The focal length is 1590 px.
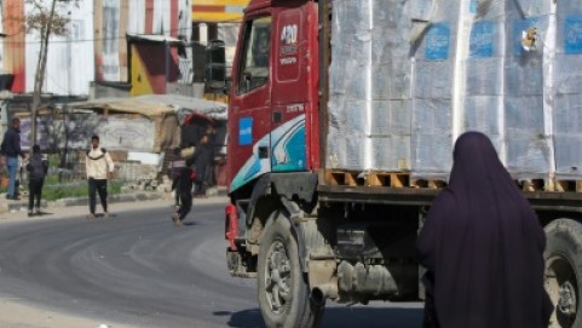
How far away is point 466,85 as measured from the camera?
42.0ft

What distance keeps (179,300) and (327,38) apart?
6.19 m

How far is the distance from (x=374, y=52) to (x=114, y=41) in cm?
5576

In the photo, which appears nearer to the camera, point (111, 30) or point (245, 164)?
point (245, 164)

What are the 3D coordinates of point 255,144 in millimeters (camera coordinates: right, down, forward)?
(-348, -193, 15808)

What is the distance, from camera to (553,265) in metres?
12.2

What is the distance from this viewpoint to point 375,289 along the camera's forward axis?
571 inches

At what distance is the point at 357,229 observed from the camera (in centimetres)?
1456

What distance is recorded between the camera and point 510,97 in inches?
486

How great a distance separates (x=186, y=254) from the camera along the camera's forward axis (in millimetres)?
26697

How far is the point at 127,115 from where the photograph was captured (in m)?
53.4

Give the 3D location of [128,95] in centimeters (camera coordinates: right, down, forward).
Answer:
(-691, -295, 6802)

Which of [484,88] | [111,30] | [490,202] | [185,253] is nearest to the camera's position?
[490,202]

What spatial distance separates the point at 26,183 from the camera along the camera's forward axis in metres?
43.8

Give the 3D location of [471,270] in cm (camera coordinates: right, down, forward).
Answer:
(69, 41, 605)

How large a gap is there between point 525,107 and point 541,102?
0.19 m

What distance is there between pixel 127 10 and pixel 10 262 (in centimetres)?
4509

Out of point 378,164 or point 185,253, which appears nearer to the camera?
point 378,164

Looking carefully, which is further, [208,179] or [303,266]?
[208,179]

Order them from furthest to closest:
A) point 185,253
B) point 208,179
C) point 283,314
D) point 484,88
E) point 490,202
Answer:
point 208,179 → point 185,253 → point 283,314 → point 484,88 → point 490,202

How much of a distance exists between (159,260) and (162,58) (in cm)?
4362

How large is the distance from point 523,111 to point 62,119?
4282 cm

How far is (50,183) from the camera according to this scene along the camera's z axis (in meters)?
47.8
